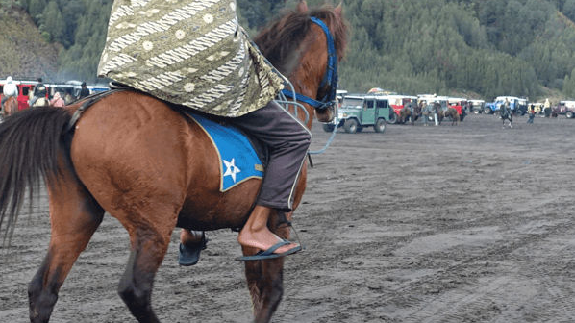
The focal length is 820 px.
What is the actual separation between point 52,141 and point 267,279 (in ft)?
5.13

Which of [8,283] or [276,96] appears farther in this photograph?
[8,283]

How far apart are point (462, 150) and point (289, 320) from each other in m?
24.9

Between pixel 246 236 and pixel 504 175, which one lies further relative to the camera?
pixel 504 175

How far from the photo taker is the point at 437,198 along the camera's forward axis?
14.4 meters

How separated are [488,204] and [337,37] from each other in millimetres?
8766

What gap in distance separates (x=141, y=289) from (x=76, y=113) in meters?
0.97

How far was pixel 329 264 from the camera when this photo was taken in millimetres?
7949

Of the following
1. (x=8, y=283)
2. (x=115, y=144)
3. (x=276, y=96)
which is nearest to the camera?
(x=115, y=144)

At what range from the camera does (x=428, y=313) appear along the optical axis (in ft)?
20.2

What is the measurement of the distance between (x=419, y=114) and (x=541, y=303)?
54.8 metres

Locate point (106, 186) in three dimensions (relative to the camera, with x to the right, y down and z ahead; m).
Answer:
(-0.92, 0.13, 4.13)

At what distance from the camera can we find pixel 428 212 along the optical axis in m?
12.4

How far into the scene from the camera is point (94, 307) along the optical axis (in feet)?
19.4

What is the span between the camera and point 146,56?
4.31 m

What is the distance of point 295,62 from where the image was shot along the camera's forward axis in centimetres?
542

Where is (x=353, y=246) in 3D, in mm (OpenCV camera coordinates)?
(712, 925, 9047)

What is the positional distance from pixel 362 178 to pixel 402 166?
403 centimetres

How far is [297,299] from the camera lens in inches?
254

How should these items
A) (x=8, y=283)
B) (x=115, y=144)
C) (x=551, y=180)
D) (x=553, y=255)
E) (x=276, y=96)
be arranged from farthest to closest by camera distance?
(x=551, y=180) → (x=553, y=255) → (x=8, y=283) → (x=276, y=96) → (x=115, y=144)

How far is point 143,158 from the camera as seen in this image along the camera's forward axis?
13.5 feet

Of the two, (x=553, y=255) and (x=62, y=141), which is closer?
(x=62, y=141)

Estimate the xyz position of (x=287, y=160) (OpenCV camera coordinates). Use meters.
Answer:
(0.00, -0.01, 4.80)
